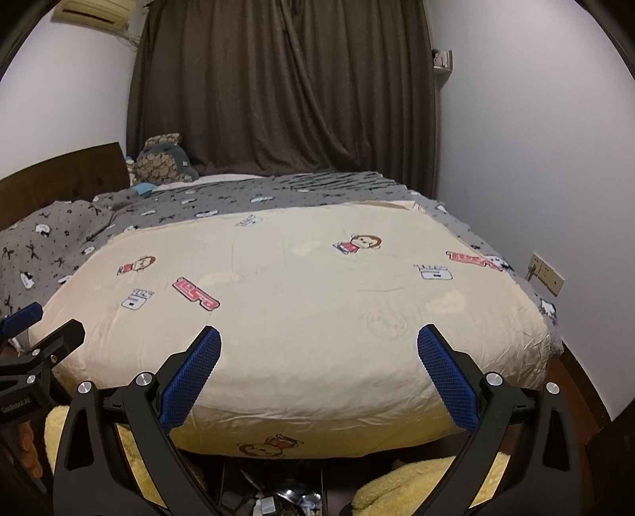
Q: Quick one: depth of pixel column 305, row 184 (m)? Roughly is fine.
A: 1.23 m
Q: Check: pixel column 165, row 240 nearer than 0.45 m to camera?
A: no
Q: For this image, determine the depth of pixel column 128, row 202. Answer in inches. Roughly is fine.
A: 44 in
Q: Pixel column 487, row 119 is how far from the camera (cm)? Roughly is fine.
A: 109 cm
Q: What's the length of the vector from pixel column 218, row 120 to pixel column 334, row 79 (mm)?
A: 919 mm
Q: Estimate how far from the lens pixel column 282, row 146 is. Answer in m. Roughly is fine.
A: 1.60 m
